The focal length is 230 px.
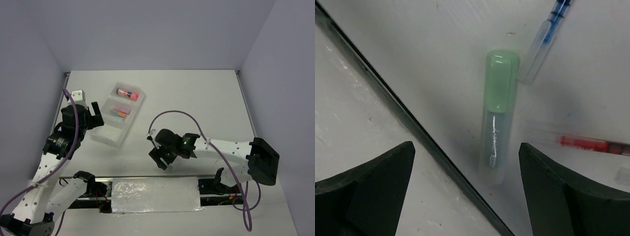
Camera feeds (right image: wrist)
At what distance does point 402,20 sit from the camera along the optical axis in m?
0.180

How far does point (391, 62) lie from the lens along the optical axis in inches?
7.68

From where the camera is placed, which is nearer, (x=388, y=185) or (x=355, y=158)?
(x=388, y=185)

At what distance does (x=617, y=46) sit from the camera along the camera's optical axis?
15.9cm

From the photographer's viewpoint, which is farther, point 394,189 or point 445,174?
point 445,174

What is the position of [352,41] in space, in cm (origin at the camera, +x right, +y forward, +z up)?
(-10.2, 19.5, 6.5)

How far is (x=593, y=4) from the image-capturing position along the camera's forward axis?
15.2 centimetres

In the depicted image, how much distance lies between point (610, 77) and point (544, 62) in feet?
0.161

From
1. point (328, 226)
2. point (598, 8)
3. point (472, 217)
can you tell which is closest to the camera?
point (328, 226)

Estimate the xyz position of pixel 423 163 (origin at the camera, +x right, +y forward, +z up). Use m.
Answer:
(-0.048, 0.225, -0.044)

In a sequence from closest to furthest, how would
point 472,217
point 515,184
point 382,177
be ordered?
point 382,177
point 515,184
point 472,217

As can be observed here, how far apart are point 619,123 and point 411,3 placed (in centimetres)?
18.6

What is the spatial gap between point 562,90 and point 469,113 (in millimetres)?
78

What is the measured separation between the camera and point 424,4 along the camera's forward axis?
17.2 centimetres

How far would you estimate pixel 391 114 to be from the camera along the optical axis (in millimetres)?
211

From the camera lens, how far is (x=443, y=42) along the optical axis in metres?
0.181

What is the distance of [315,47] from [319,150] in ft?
0.354

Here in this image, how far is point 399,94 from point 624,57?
180 millimetres

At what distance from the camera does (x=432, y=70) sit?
0.191 m

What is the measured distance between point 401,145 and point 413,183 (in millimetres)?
115

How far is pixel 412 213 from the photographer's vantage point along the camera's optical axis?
0.253 metres

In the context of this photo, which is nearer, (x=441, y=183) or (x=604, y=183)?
(x=604, y=183)

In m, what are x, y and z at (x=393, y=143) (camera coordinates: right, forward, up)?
(-0.075, 0.220, -0.024)
